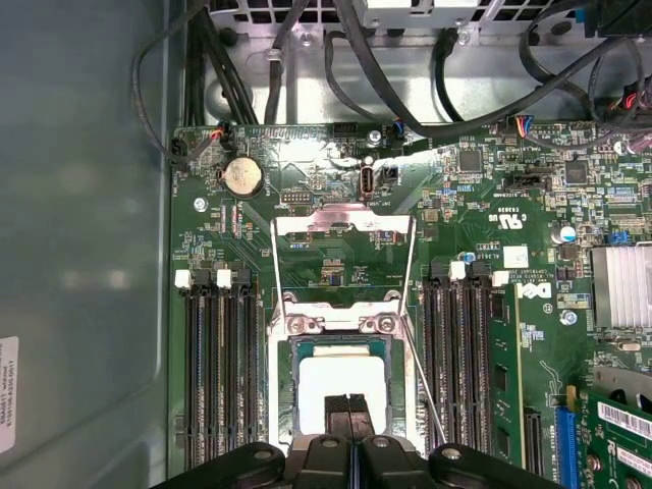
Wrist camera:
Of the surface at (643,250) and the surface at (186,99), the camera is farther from the surface at (186,99).
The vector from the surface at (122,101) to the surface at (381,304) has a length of 152 mm.
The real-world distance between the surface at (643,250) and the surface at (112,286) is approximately 254 mm.
